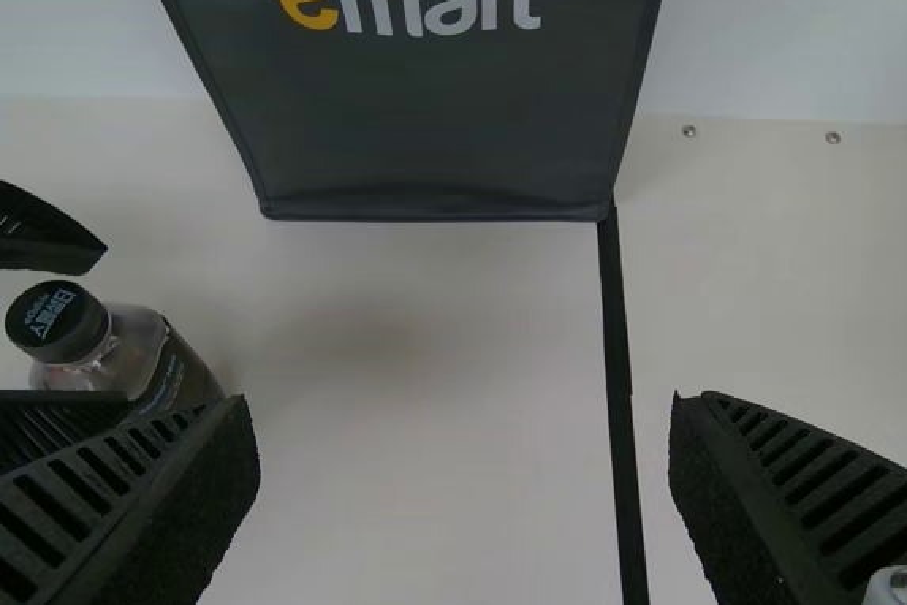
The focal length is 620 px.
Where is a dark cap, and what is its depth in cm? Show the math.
Position in the image: (57, 323)
Edges: (21, 295), (93, 349)
Apparent size = √((93 − 21)² + (349 − 295)²) = 90 px
Real size ≈ 4.2 cm
Distance = focal length × real size ÷ apparent size = 620 × 4.2 ÷ 90 = 28.9 cm
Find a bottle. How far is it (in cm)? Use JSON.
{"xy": [89, 344], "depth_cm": 30.6}
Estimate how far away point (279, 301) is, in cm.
49.1
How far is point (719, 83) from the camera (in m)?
0.56
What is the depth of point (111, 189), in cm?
53.1
